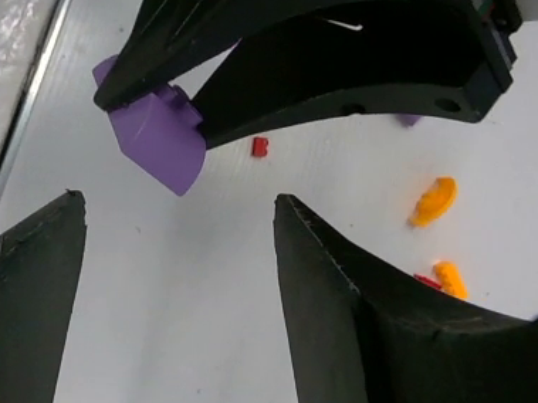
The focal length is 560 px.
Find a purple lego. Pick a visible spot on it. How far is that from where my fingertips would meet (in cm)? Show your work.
Where the fingertips would meet: pixel (177, 205), depth ≈ 14.9 cm
Purple lego: pixel (155, 128), depth ≈ 19.2 cm
Forward = object depth - fingertip depth = 19.2 - 14.9 = 4.3 cm
Right of the fingertips ≈ -0.9 cm
Down from the fingertips ≈ -2.1 cm
Distance = sqrt(forward^2 + right^2 + down^2) = sqrt(4.3^2 + (-0.9)^2 + (-2.1)^2) = 4.9 cm
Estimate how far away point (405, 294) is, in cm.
8.1
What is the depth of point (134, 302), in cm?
44.1
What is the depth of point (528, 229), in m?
0.498
